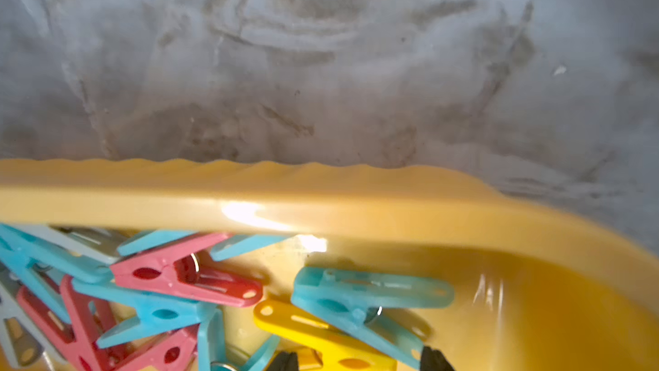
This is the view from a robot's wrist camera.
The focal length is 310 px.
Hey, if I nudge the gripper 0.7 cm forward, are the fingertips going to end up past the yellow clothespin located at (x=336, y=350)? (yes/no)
No
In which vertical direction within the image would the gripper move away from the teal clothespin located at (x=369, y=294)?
Down
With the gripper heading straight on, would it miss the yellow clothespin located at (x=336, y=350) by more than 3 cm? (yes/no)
No
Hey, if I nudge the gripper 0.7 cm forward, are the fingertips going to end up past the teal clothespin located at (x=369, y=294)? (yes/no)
No
